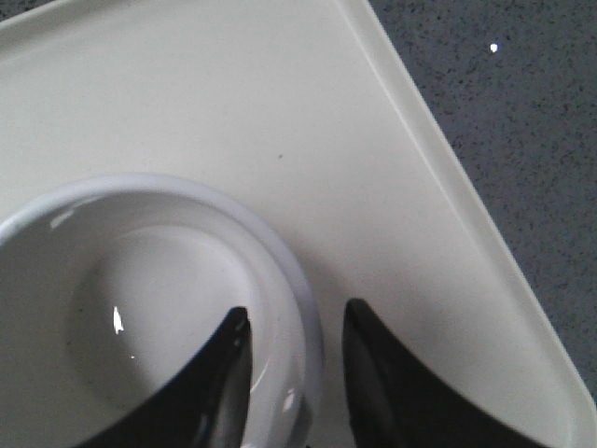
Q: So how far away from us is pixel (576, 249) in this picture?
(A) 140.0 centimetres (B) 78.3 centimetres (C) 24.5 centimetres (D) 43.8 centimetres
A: (C) 24.5 centimetres
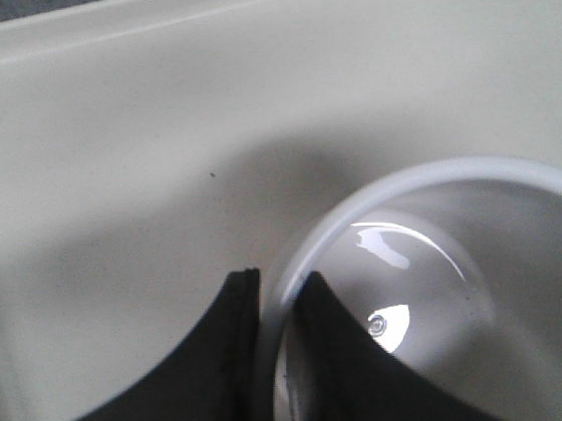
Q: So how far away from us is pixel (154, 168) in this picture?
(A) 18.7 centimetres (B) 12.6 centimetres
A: (A) 18.7 centimetres
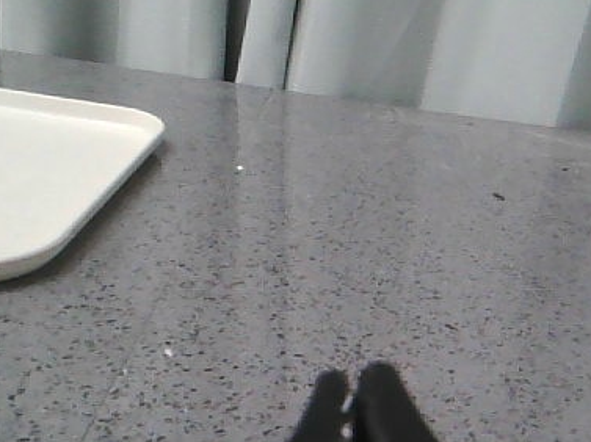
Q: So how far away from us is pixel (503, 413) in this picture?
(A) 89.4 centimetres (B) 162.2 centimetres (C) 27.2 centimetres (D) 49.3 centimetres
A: (C) 27.2 centimetres
